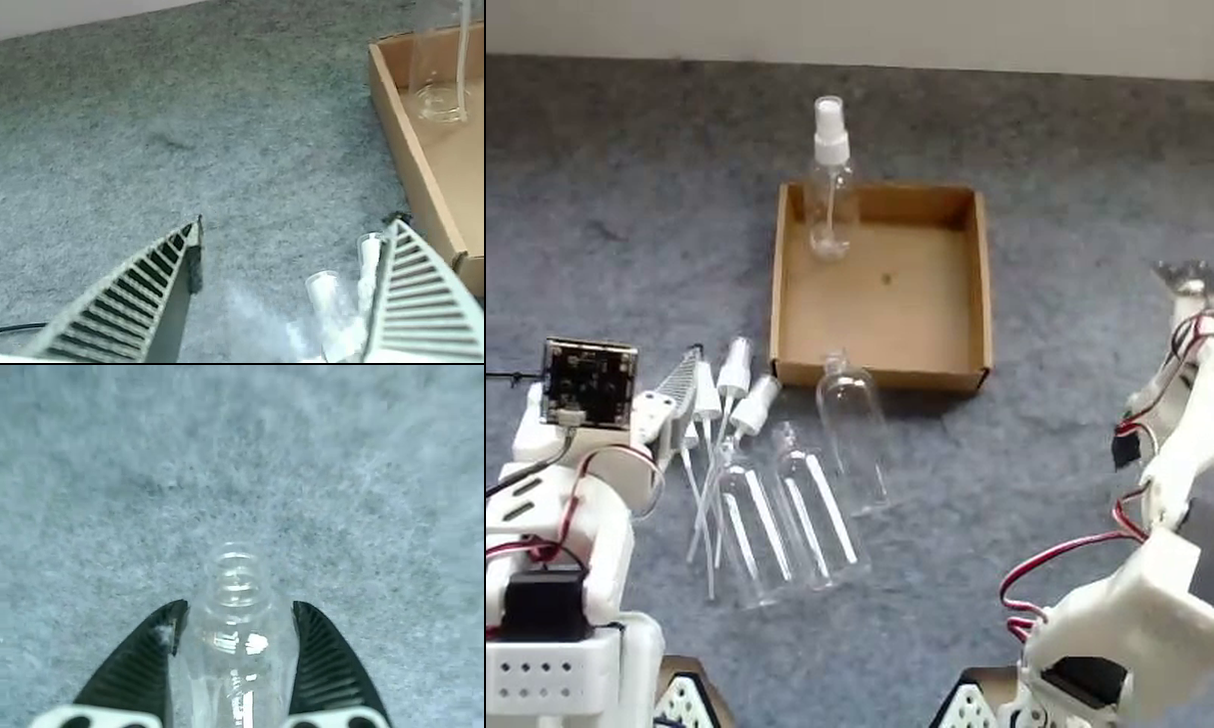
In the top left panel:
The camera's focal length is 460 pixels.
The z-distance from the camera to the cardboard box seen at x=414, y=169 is 23.2 centimeters.
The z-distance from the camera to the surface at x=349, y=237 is 25.4 centimeters.
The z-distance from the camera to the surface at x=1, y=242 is 29.2 centimeters.
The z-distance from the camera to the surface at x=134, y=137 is 33.2 centimeters.
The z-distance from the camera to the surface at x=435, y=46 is 25.4 centimeters.
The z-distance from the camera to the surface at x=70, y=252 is 27.8 centimeters.
